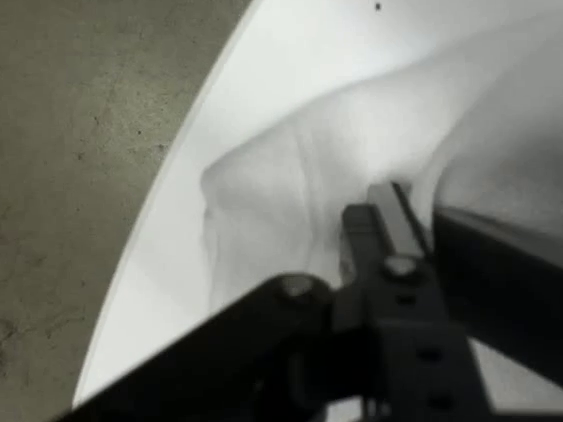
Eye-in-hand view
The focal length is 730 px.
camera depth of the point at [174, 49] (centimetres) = 94.9
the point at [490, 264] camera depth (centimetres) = 14.1
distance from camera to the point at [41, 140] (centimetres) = 102.3
